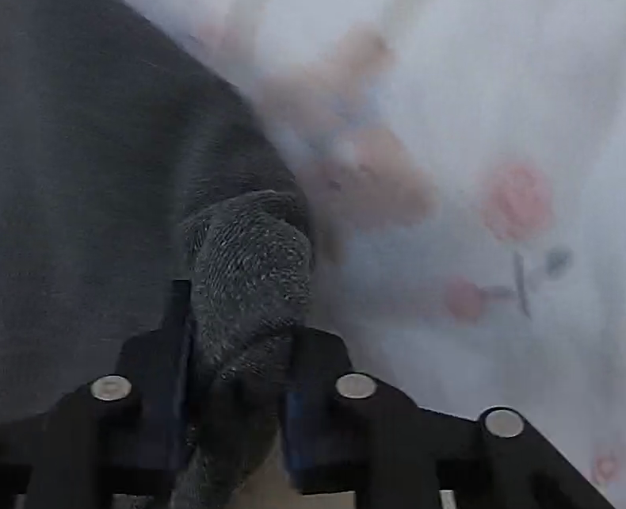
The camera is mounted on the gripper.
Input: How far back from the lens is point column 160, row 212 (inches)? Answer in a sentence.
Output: In this image, the depth of point column 160, row 212 is roughly 5.4 inches.
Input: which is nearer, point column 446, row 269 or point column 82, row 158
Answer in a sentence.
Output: In this photo, of point column 446, row 269 and point column 82, row 158, the one closer to the camera is point column 446, row 269.
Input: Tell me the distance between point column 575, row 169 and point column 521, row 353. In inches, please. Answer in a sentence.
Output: The distance of point column 575, row 169 from point column 521, row 353 is about 1.8 inches.
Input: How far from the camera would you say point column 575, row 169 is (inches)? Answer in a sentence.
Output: The image puts point column 575, row 169 at a depth of 4.1 inches.
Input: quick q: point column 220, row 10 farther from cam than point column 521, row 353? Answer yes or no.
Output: Yes
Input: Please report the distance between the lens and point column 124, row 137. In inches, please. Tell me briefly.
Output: The scene depth at point column 124, row 137 is 5.5 inches.
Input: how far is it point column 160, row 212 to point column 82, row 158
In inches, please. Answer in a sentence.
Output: The vector from point column 160, row 212 to point column 82, row 158 has a length of 1.4 inches.
